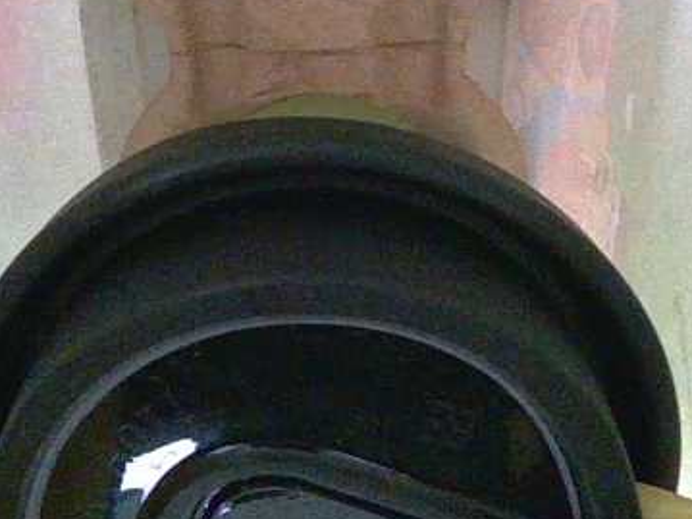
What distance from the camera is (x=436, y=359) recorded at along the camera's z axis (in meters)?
0.08

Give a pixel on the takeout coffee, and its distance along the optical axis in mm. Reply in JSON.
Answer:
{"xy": [313, 427], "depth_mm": 83}

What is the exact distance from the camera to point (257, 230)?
8.6cm

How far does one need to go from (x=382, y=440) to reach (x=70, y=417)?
0.03 meters

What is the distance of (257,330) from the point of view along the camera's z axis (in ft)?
0.26

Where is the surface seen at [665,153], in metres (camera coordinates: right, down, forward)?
(0.071, -0.024, 0.172)

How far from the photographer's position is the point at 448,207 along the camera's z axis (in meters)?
0.09

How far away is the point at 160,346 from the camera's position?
0.08m

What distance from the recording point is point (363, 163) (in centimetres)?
8.9

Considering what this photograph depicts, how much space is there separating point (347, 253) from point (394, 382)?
15 mm

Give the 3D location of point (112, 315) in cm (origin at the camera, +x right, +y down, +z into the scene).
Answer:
(-2.5, 0.6, 7.9)

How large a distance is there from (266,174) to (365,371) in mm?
26

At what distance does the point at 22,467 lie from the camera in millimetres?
81

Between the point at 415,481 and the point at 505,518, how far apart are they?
1.1cm

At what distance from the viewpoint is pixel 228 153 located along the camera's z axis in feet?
0.29
